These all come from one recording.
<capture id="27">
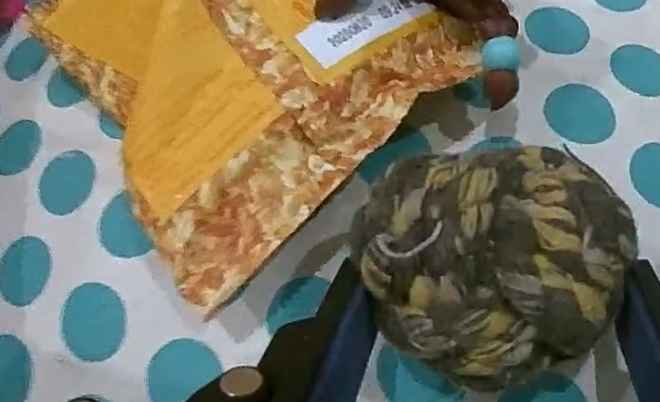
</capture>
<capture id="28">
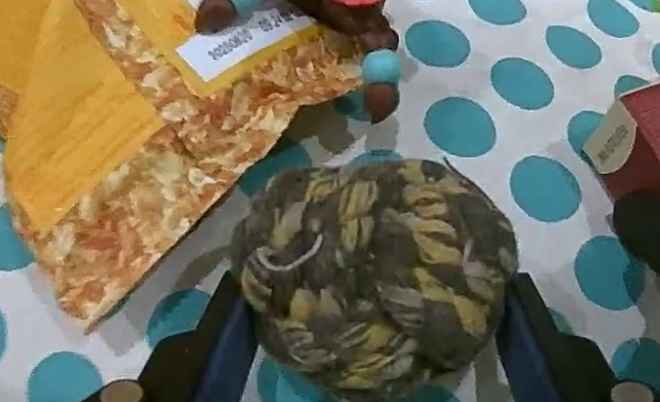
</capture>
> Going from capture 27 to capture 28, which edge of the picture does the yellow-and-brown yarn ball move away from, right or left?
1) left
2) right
2
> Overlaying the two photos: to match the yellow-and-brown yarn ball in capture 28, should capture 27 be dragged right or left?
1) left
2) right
1
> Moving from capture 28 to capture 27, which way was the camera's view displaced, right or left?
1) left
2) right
1
